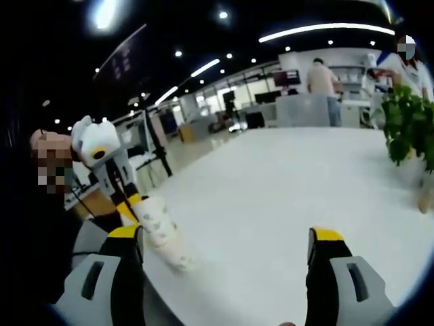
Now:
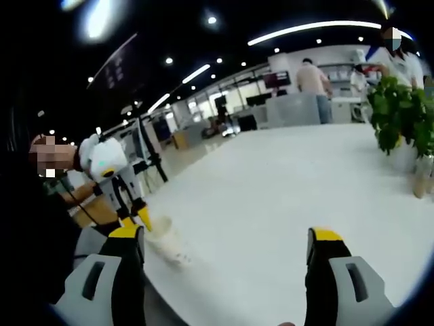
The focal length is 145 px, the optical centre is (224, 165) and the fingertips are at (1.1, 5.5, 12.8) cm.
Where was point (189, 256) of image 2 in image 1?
[190, 255]
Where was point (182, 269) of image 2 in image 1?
[183, 269]
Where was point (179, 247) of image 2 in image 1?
[180, 246]
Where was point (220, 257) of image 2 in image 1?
[222, 258]
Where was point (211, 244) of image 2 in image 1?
[214, 244]
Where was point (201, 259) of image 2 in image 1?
[202, 258]
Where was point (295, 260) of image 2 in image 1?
[298, 264]
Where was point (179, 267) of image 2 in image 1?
[180, 267]
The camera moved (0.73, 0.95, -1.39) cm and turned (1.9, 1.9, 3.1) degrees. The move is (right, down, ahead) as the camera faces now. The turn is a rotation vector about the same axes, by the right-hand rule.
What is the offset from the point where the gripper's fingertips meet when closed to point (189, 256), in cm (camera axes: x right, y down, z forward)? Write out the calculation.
Match in image 1: (190, 255)
Lens distortion: too large to triangulate
Depth ≈ 25.5 cm
Right of the camera ≈ -7.3 cm
Down from the camera ≈ 19.0 cm
Offset = (right, down, depth) − fingertips = (-7.3, 19.0, 25.5) − (1.1, 5.5, 12.8) = (-8.4, 13.5, 12.7) cm
Is that point where the fingertips would close? no
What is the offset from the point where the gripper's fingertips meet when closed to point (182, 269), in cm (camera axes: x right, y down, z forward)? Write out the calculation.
Match in image 1: (183, 269)
Lens distortion: too large to triangulate
Depth ≈ 25.1 cm
Right of the camera ≈ -9.2 cm
Down from the camera ≈ 23.2 cm
Offset = (right, down, depth) − fingertips = (-9.2, 23.2, 25.1) − (1.1, 5.5, 12.8) = (-10.3, 17.7, 12.3) cm
Is that point where the fingertips would close? no
